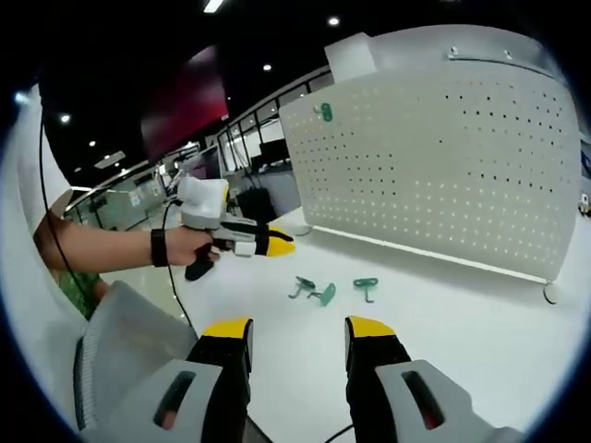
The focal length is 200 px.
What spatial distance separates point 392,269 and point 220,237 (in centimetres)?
31.5

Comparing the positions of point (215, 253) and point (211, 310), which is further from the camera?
point (211, 310)

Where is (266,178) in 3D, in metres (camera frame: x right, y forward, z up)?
(-0.445, 2.587, 0.680)

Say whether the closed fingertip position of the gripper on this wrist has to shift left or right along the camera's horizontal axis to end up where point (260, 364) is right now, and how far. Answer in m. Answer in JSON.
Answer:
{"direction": "left", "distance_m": 0.066}

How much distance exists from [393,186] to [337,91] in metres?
0.230

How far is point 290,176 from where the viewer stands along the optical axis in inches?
90.99

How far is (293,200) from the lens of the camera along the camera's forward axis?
2464 millimetres

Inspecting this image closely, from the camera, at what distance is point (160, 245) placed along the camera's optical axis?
238mm

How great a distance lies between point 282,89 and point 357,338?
492.9 cm

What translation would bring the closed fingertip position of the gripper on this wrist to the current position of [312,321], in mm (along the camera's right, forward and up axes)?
(10, 157, -93)

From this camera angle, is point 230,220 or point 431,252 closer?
point 230,220

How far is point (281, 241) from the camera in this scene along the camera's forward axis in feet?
1.004

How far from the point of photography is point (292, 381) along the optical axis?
0.634ft

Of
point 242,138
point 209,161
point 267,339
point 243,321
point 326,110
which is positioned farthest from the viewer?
point 242,138

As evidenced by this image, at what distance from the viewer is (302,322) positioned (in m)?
0.288

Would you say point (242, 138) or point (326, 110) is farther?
point (242, 138)

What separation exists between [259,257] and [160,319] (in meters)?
0.306

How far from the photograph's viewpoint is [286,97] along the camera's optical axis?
3.804 m

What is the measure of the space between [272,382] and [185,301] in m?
0.310

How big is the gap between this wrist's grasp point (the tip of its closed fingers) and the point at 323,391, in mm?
149

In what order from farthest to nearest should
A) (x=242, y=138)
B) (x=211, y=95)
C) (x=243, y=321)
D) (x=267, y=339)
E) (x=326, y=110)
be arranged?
(x=242, y=138) → (x=211, y=95) → (x=326, y=110) → (x=267, y=339) → (x=243, y=321)

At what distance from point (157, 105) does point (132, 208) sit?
18.301 feet

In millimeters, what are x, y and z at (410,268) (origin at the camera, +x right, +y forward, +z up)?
(217, 330, -78)

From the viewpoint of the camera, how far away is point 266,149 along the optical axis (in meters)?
2.830

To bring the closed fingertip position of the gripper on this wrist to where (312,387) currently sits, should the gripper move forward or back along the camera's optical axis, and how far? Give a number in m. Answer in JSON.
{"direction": "forward", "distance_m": 0.053}

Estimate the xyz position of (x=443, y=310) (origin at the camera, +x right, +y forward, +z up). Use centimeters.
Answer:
(22.3, 21.9, -12.7)

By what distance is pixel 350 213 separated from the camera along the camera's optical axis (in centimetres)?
46.5
